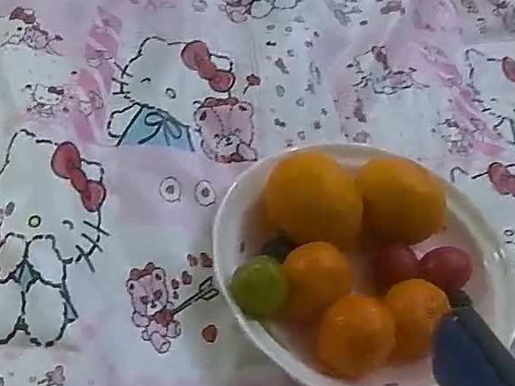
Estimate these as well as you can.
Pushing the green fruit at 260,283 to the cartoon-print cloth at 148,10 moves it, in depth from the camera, farther
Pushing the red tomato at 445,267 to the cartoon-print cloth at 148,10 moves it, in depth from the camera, farther
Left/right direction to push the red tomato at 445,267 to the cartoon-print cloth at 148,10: left.
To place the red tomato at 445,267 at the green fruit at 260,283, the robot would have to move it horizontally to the left in the image.
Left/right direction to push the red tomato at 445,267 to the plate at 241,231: left.
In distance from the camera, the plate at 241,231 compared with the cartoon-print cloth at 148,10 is closer.
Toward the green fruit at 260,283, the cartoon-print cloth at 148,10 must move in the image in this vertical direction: down.
